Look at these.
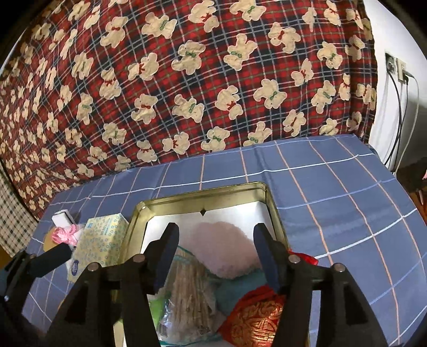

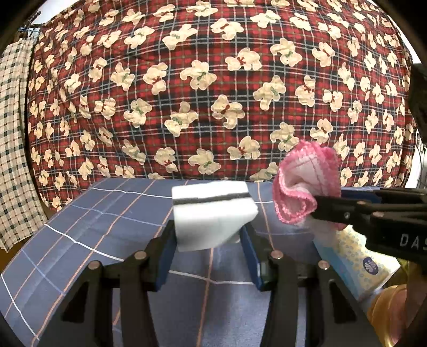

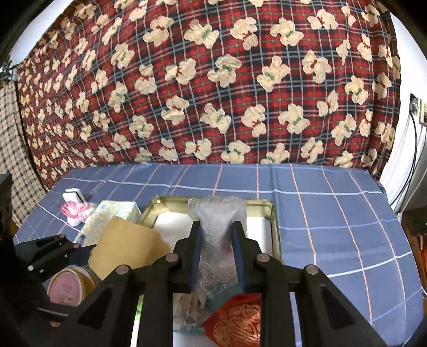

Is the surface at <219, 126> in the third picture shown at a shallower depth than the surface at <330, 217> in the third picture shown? No
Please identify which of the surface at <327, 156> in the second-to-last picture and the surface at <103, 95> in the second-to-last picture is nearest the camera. The surface at <327, 156> in the second-to-last picture
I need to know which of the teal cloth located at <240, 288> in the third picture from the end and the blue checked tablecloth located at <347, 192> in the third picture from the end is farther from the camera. The blue checked tablecloth
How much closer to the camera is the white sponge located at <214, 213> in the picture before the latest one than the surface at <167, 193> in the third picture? 10.2 in
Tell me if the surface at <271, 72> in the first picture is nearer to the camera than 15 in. Yes
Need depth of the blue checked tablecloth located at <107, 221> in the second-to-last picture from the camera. ~10.0 in
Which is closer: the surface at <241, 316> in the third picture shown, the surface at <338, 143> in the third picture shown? The surface at <241, 316> in the third picture shown
